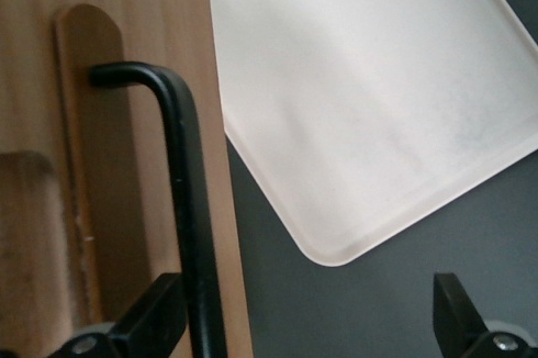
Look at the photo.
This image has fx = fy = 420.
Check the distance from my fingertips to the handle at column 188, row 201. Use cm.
5.1cm
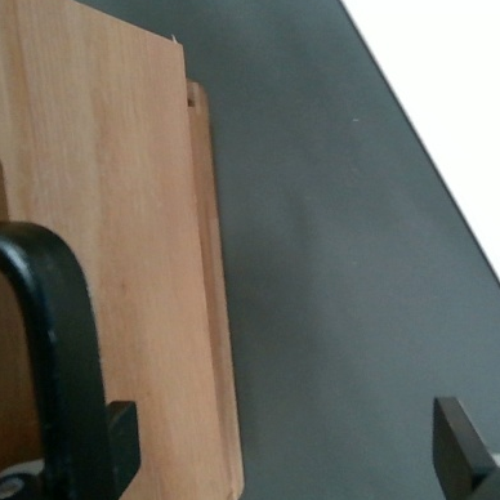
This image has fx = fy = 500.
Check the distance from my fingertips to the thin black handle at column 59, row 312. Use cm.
8.0cm
